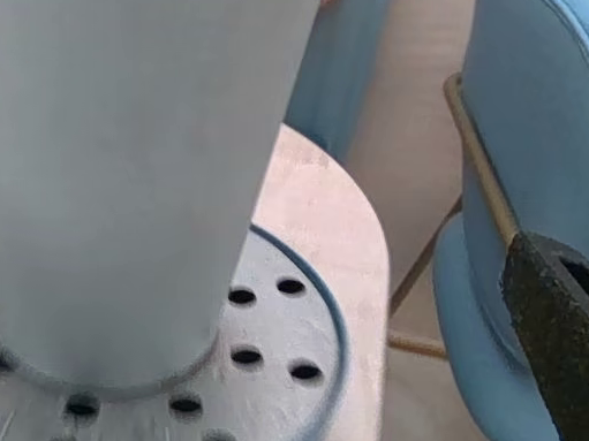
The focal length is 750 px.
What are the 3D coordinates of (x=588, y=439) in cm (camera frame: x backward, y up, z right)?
(-10.0, -2.8, 3.6)

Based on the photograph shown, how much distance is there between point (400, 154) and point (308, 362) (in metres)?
1.071

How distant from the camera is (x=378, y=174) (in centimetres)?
126.9

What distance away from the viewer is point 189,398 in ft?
0.592

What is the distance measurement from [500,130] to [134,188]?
0.717 metres

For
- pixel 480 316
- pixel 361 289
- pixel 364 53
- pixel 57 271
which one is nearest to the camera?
pixel 57 271

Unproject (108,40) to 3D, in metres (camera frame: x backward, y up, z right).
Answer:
(-0.121, 0.029, -0.030)

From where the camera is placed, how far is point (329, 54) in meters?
1.157

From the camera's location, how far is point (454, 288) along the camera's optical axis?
3.405 ft

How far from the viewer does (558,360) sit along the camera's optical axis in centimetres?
11.1

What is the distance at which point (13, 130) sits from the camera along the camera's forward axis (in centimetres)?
13.5

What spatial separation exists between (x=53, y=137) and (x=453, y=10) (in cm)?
107.1

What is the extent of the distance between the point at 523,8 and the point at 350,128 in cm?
50.6

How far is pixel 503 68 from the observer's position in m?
0.802

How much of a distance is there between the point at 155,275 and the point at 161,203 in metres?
0.020

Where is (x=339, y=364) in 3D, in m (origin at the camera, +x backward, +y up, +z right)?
(-0.201, -0.038, 0.011)

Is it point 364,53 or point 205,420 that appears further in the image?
point 364,53

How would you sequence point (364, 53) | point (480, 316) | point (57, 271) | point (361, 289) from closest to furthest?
point (57, 271) < point (361, 289) < point (480, 316) < point (364, 53)

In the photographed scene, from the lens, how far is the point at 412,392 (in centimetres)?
137.2

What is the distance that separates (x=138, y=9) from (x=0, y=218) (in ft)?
0.192

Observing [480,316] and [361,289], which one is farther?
[480,316]

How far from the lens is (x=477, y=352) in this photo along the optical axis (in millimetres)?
902
